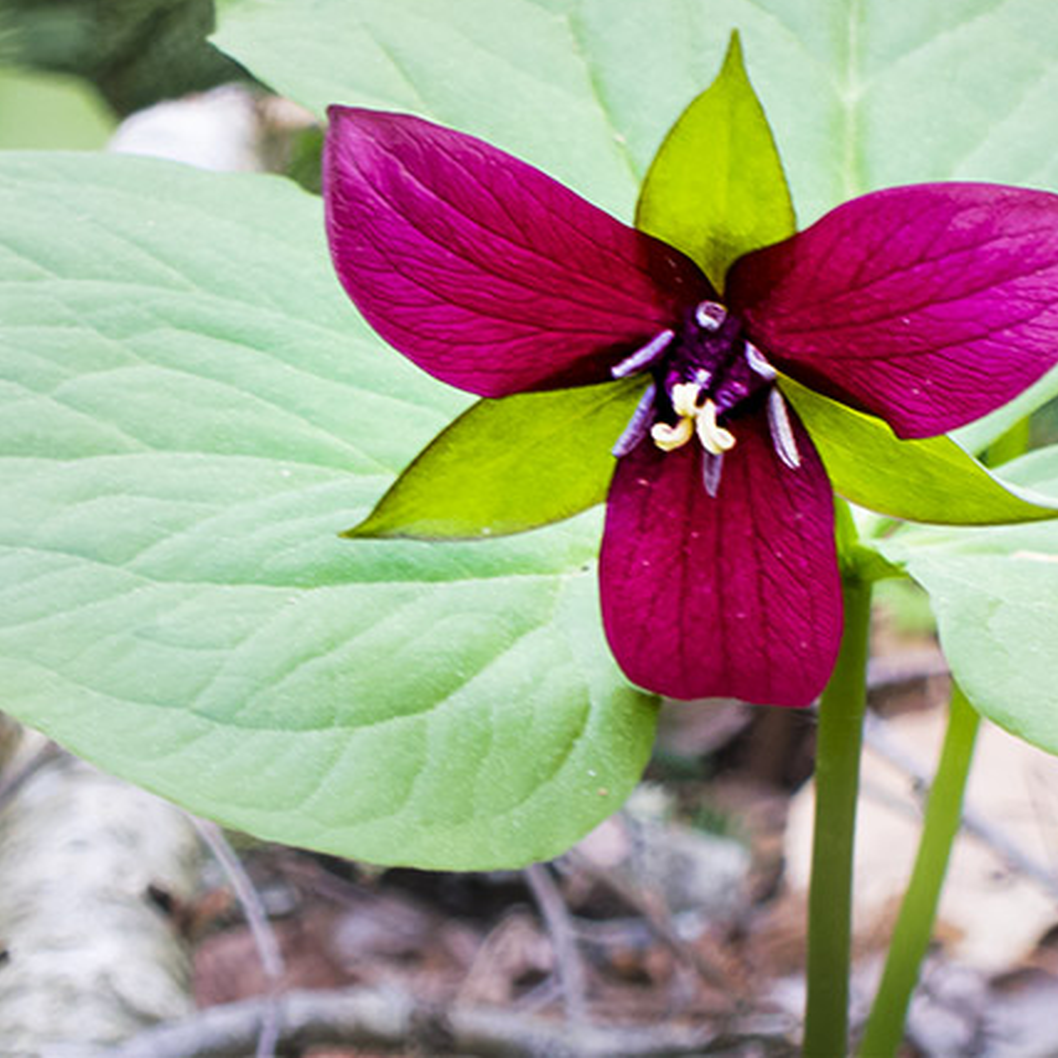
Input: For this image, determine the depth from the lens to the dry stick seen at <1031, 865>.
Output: 360 mm
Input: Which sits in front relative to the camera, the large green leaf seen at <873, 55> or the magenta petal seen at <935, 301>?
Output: the magenta petal
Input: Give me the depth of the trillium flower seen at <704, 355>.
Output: 172 mm
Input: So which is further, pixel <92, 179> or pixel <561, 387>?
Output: pixel <92, 179>
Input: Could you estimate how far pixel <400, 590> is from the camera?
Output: 182 mm
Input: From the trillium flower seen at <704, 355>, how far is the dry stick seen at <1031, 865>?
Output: 212 mm
